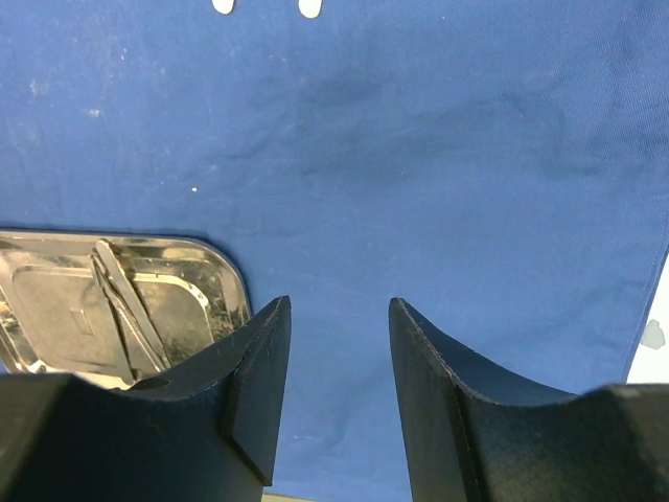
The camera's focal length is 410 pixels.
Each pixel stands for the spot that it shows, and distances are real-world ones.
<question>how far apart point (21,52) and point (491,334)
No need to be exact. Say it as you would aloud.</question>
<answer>Three hundred twelve millimetres.</answer>
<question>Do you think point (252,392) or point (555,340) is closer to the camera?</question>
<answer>Point (252,392).</answer>
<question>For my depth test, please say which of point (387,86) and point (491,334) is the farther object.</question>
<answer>Point (491,334).</answer>
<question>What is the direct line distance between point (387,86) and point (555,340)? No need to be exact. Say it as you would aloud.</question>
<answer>One hundred sixty-nine millimetres.</answer>
